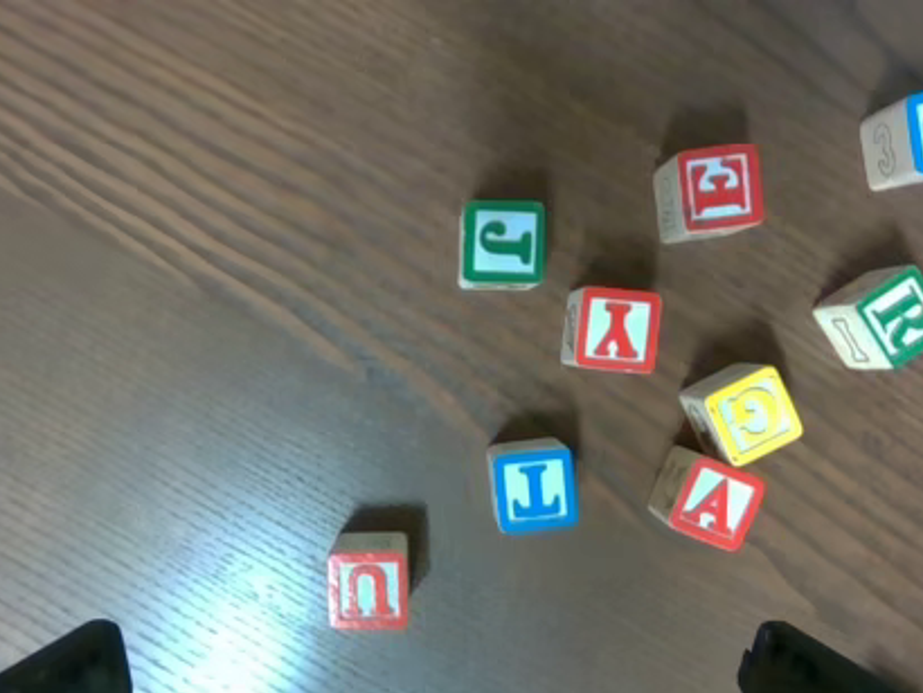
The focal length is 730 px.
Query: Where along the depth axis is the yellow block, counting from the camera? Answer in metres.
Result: Roughly 0.277 m.
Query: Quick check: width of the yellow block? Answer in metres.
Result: Roughly 0.031 m.
